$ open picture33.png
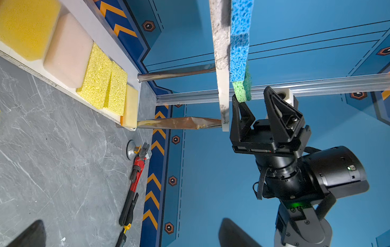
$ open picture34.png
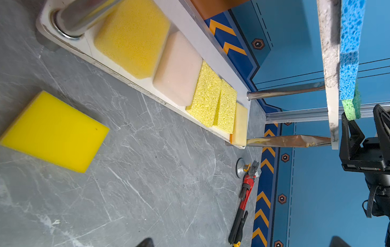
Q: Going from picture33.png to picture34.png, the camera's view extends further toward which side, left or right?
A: Left.
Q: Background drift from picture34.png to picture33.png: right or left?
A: Left.
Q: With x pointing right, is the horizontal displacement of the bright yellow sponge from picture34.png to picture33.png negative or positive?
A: Negative.
